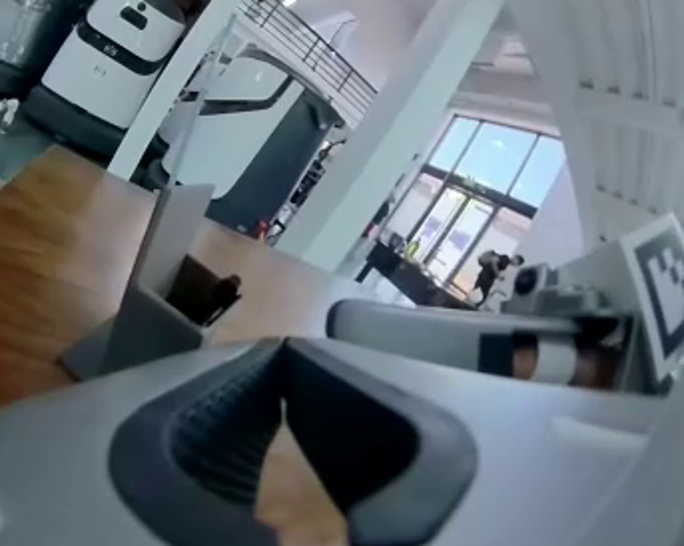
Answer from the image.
[INFO] the holder at [154, 275] depth from viewpoint: 17.5 cm
[INFO] point [495, 236] depth: 648.5 cm
[INFO] depth of point [226, 36]: 82.8 cm
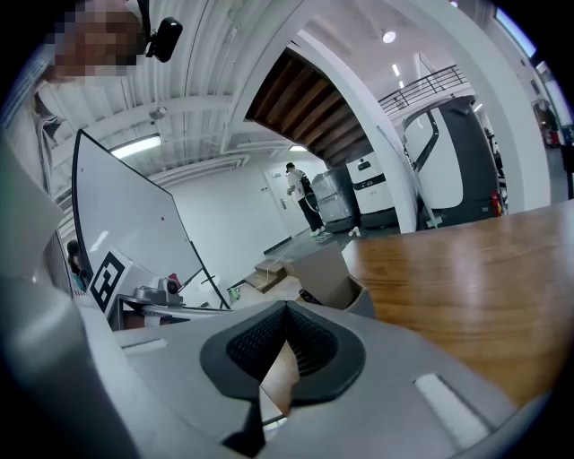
[INFO] point [177, 127] depth from viewpoint: 138.7 cm
[INFO] point [190, 195] depth: 244.5 cm
[INFO] depth of the holder at [327, 272]: 20.7 cm
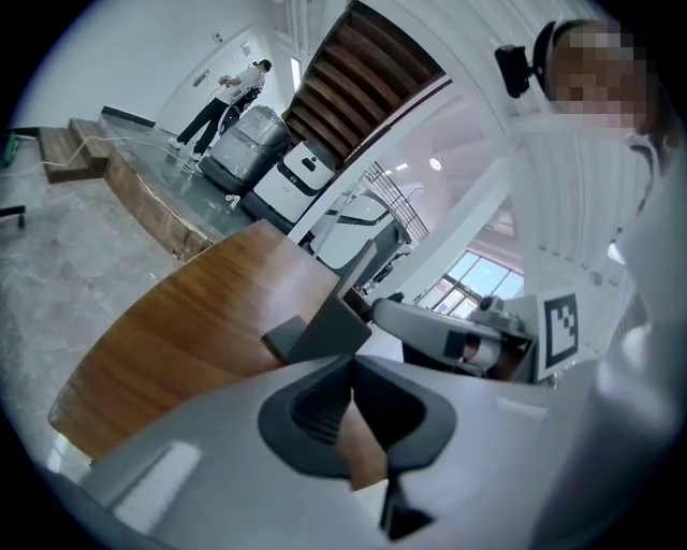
[INFO] point [313, 128] depth from viewpoint: 192.5 cm
[INFO] point [295, 173] depth: 148.4 cm
[INFO] depth of point [428, 189]: 597.5 cm
